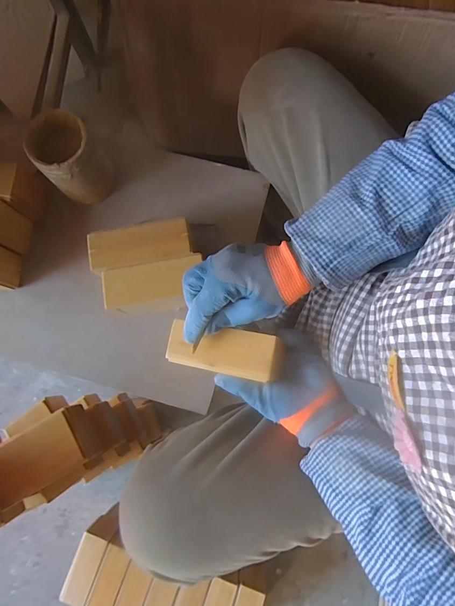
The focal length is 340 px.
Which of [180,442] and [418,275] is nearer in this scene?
[418,275]

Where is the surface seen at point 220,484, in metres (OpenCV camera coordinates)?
(-0.007, 0.193, 0.360)

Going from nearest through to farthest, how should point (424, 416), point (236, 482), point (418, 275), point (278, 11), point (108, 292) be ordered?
point (424, 416) → point (418, 275) → point (236, 482) → point (108, 292) → point (278, 11)

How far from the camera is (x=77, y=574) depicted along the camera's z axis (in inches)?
24.53

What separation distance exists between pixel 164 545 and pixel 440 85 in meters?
0.689

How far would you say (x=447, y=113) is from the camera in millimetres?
279

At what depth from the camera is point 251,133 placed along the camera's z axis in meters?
0.469

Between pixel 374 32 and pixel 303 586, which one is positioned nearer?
pixel 374 32

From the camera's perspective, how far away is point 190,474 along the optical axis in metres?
0.365

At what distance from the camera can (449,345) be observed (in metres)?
0.186

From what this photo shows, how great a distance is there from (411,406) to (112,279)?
332 mm

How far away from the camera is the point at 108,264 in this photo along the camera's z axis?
0.411 m

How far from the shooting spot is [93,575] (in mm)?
627

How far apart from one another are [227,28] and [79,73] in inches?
27.95

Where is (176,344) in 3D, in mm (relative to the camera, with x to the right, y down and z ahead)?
(-59, 48, 396)

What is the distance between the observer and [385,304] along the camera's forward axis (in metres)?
0.256

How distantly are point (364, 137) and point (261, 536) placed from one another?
1.545ft

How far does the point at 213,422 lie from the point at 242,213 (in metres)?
0.296

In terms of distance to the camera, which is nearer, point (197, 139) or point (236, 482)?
point (236, 482)

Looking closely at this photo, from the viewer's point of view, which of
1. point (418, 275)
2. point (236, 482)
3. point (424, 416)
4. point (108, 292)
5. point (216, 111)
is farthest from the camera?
point (216, 111)

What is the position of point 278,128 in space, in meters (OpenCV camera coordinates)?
(0.065, -0.223, 0.434)

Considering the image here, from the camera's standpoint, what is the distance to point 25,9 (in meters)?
0.831

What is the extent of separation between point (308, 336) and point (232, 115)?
43.8 cm
